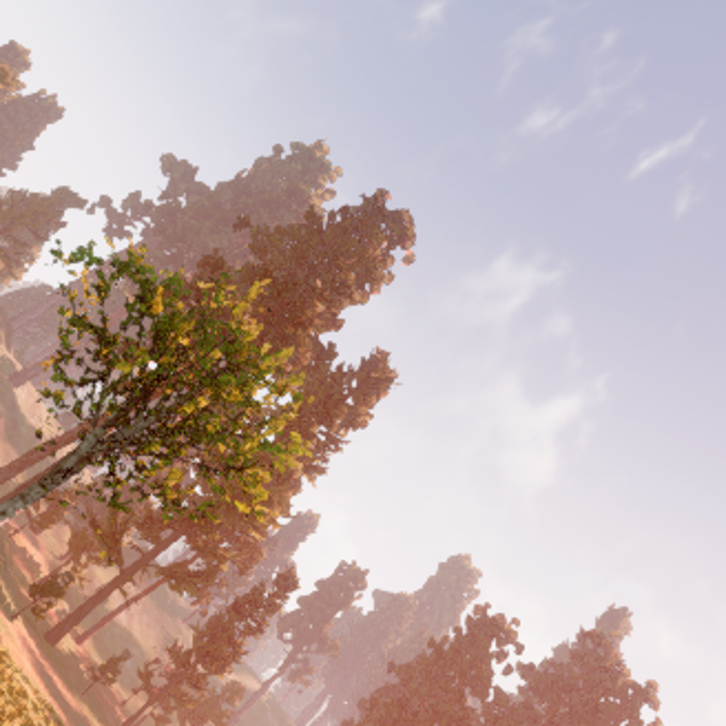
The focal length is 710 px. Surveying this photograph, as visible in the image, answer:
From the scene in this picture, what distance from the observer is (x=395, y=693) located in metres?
75.4

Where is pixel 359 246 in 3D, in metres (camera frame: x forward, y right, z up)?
(62.79, -0.05, 10.66)

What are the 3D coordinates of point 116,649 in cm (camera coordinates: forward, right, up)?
(7633, -2452, -2851)

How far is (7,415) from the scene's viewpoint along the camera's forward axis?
81484mm

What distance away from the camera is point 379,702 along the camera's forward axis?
66.6 m

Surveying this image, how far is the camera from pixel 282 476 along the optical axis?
5576cm

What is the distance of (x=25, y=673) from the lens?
34.9 metres

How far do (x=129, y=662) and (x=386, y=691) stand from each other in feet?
87.2

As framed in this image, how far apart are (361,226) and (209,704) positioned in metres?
44.5

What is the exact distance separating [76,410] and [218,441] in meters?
6.59

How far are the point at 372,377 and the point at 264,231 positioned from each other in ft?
51.4

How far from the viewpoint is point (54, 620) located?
2232 inches

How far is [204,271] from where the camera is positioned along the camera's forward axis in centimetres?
6123

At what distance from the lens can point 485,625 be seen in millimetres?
67576

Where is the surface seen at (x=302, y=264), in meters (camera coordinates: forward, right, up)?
(63.75, -5.20, 9.17)

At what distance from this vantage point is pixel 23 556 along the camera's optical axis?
61887 millimetres
